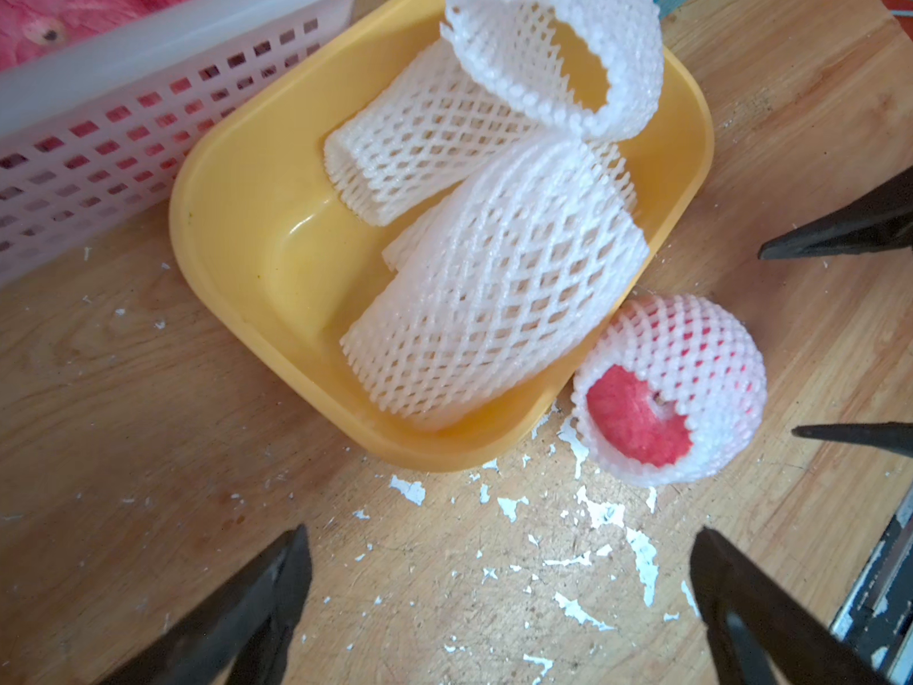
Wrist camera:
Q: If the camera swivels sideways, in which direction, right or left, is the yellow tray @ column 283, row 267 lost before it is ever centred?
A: right
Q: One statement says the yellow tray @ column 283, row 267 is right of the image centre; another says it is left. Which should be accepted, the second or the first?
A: the second
